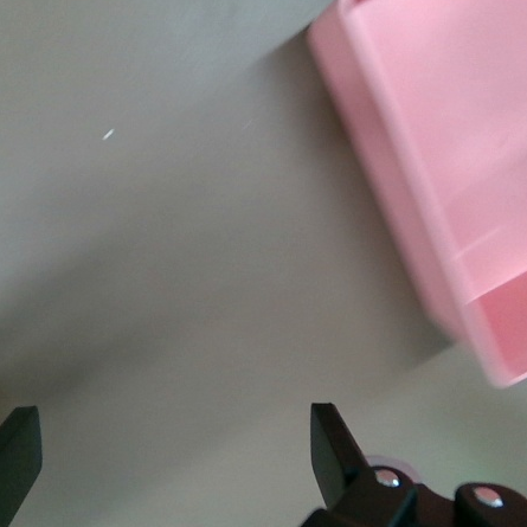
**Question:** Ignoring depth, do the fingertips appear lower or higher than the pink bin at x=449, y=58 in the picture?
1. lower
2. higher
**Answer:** 1. lower

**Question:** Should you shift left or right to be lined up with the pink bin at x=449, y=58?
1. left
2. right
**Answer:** 2. right

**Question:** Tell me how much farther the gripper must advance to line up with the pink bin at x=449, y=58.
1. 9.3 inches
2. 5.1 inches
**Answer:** 1. 9.3 inches

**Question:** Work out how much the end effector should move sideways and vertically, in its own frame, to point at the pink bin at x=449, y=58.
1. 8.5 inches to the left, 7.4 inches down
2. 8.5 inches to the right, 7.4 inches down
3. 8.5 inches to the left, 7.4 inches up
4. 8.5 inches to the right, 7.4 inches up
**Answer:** 4. 8.5 inches to the right, 7.4 inches up

